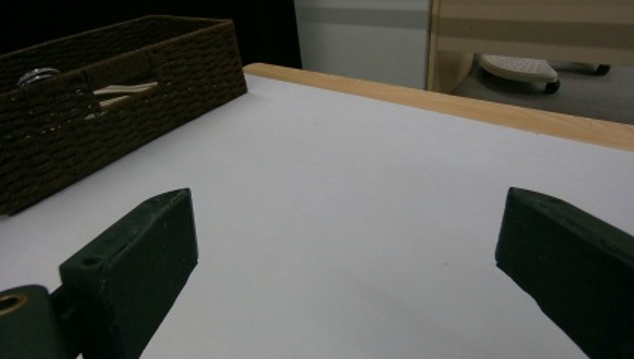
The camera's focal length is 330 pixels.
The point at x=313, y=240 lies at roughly 28.6 centimeters from the camera.
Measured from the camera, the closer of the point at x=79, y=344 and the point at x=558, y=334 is the point at x=79, y=344.
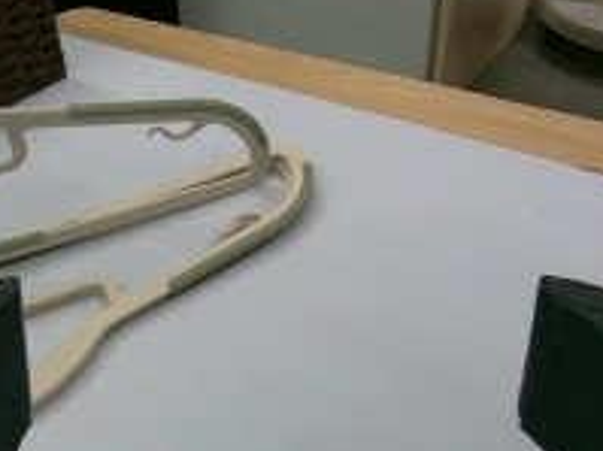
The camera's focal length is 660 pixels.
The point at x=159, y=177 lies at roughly 40.4 centimeters from the camera.
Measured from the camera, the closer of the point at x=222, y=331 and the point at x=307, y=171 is the point at x=222, y=331.
